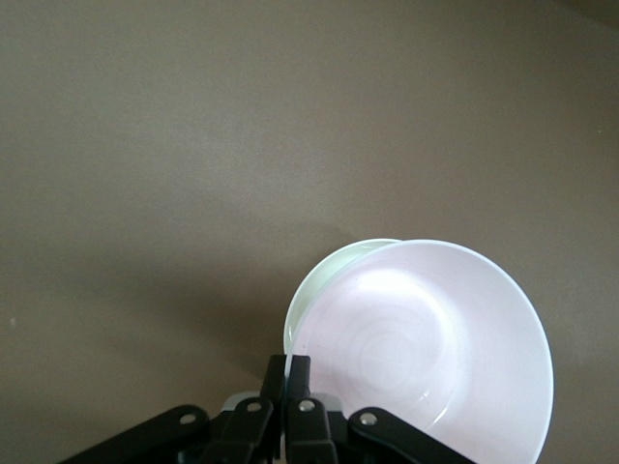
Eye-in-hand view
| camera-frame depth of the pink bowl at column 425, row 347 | 20.1 cm. |
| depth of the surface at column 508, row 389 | 17.6 cm. |
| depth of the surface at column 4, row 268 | 23.5 cm. |
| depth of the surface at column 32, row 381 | 23.9 cm. |
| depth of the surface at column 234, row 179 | 25.4 cm. |
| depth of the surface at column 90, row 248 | 24.2 cm. |
